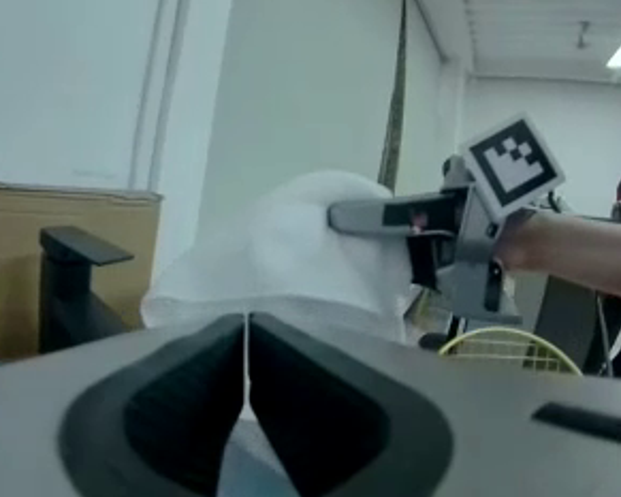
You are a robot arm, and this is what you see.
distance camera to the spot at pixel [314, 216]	30 cm
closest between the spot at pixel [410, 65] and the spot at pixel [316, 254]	the spot at pixel [316, 254]
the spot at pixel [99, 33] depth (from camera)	29 cm
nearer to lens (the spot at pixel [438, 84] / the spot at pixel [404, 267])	the spot at pixel [404, 267]
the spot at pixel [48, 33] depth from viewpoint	23 cm
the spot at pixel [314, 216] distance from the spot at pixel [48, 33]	37 cm
